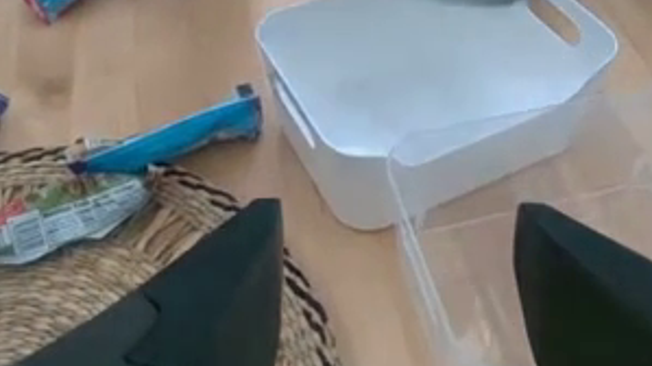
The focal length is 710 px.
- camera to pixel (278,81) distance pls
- It's 0.424 m away.
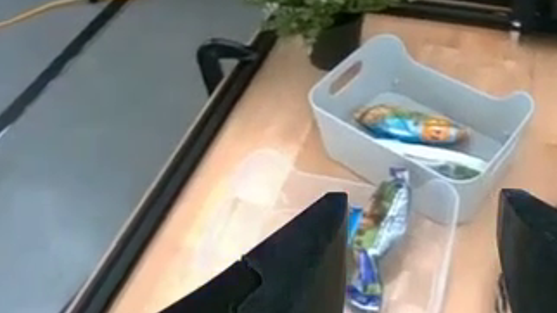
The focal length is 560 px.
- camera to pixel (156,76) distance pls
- It's 2.140 m away.
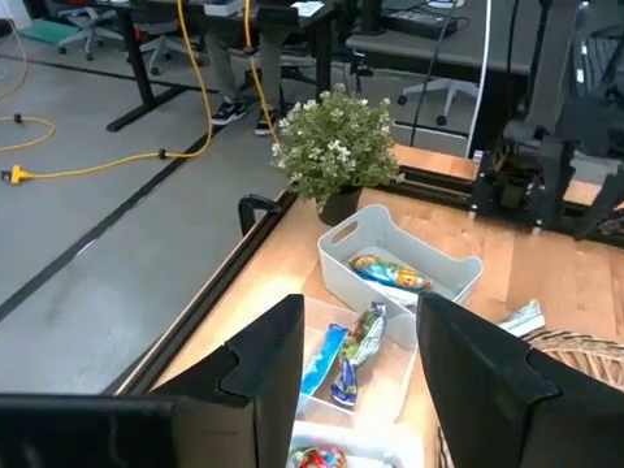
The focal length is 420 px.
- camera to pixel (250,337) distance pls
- It's 0.078 m away.
